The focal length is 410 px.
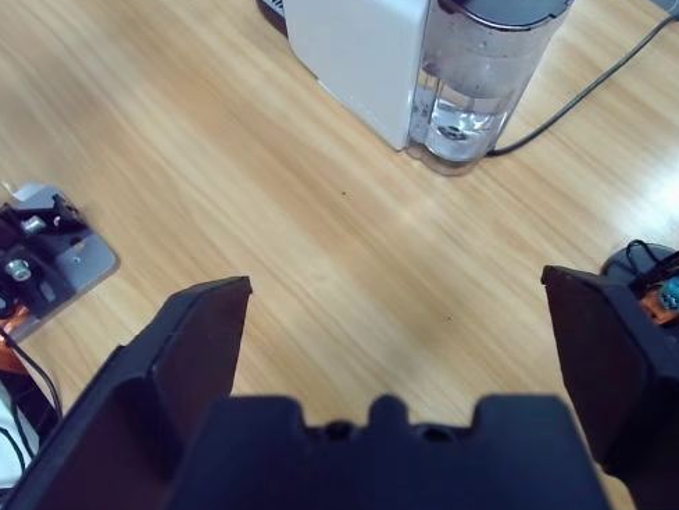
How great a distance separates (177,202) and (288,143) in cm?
12.2

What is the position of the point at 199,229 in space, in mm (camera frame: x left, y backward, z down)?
(129, -406, -22)

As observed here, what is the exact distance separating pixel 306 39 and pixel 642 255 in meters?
0.392

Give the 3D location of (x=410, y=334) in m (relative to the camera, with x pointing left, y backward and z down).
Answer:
(-0.062, -0.357, 0.070)

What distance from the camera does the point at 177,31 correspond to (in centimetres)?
51.1

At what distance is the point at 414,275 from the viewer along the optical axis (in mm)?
379

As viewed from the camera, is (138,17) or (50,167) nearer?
(50,167)

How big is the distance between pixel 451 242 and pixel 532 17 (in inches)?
7.34

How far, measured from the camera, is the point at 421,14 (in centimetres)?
30.1

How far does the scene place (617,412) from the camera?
2.95 inches

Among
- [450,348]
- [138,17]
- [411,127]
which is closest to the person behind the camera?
[450,348]

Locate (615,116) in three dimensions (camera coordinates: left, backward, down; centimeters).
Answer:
(-31.0, -45.0, -15.7)

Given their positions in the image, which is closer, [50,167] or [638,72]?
[50,167]

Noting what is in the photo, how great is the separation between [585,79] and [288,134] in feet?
1.137

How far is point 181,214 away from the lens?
41.3 centimetres

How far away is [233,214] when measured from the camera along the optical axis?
412 mm

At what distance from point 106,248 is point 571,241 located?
43.3 centimetres

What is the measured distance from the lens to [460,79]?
1.056 ft

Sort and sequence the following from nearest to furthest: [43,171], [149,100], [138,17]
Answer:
1. [43,171]
2. [149,100]
3. [138,17]

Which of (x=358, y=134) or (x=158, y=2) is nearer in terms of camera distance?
(x=358, y=134)

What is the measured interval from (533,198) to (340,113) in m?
0.221

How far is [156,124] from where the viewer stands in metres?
0.457

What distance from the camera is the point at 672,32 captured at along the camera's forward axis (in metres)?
0.502
